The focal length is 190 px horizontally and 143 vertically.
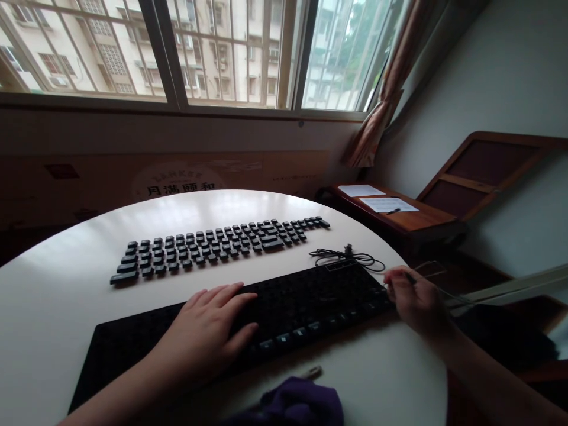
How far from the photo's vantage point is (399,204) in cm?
133.3

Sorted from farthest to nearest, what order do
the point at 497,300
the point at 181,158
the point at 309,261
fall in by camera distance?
the point at 181,158
the point at 497,300
the point at 309,261

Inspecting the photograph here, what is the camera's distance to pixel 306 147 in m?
1.51

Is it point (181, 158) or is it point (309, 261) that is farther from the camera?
point (181, 158)

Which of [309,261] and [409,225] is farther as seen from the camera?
[409,225]

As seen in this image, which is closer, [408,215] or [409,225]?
[409,225]

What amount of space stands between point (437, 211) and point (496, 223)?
0.32m

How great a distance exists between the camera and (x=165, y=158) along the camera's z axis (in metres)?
1.13

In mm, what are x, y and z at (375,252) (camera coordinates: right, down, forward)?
(206, 120, 441)

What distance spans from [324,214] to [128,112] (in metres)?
1.30

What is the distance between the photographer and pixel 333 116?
1449 millimetres

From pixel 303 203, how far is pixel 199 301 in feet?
1.60

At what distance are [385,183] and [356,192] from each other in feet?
1.07

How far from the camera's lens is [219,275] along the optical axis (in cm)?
34.2

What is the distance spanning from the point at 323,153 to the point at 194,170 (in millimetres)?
1056

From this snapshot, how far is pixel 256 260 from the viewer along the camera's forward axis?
1.296 feet

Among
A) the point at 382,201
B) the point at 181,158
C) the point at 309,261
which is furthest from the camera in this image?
the point at 382,201

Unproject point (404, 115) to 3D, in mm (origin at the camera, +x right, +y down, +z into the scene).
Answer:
(881, -952, 1452)

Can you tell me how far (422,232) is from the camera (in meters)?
1.06

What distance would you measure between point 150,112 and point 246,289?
1.31 meters

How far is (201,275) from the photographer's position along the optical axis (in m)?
0.34

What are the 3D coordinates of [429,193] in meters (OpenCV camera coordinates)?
(1.003, -0.177, 1.377)

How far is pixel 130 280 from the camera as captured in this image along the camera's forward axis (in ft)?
1.06
